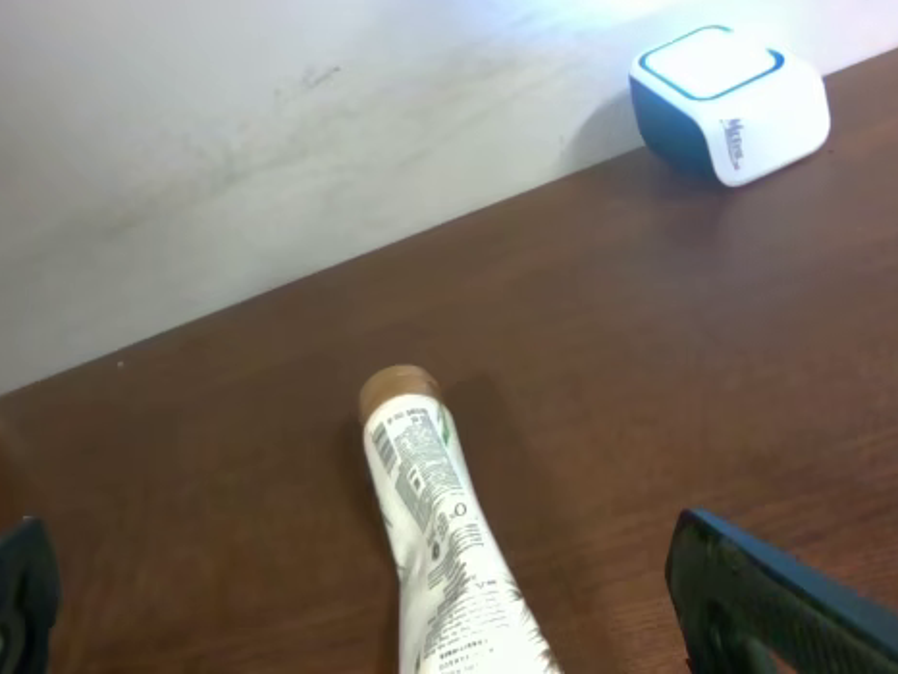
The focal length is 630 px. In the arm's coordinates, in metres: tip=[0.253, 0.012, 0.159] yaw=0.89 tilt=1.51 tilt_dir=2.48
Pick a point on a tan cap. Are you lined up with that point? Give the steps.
Tan cap: at (399, 386)
Spot straight below the gripper: below the image
Offset right in the image ≈ -0.026 m
Offset up in the image ≈ 0.204 m
Image right, in the arm's axes = (cos(yaw), sin(yaw)) = (cos(0.89), sin(0.89)) = (0.629, 0.777)
Image up, in the arm's axes = (-sin(yaw), cos(yaw)) = (-0.777, 0.629)
Move = offset right * image right + offset up * image up = -0.026 * (0.629, 0.777) + 0.204 * (-0.777, 0.629) = (-0.175, 0.108) m
New position = tip + move = (0.253, 0.012) + (-0.175, 0.108) = (0.078, 0.120) m
Length of the move = sqrt((-0.175)^2 + 0.108^2) = 0.206 m
Lined up (within 0.02 m)? 0.206 >= 0.02, so no
